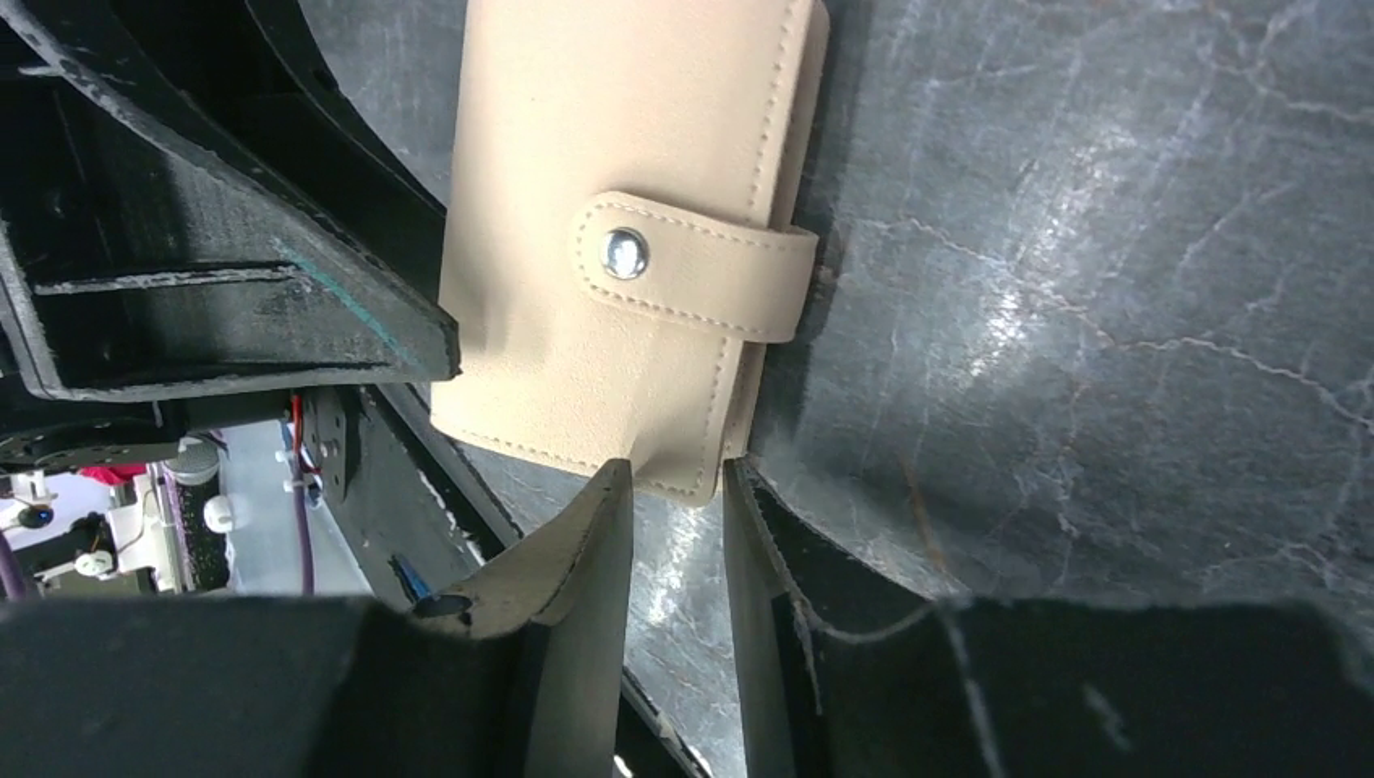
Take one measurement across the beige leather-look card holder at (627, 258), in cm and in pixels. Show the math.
Actual span ~ 7.7 cm
Edge pixels: (448, 224), (813, 258)
Span in the image = sqrt((813 - 448)**2 + (258 - 224)**2) = 367 px
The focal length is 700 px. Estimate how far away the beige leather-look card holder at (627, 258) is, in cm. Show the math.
Depth = focal length * actual span / span in the image = 700 * 7.7 / 367 = 14.7 cm
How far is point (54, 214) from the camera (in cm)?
13.7
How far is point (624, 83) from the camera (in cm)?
13.2
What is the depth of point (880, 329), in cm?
13.1
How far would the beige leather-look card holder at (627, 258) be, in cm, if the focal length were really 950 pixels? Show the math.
Depth = focal length * actual span / span in the image = 950 * 7.7 / 367 = 19.9 cm
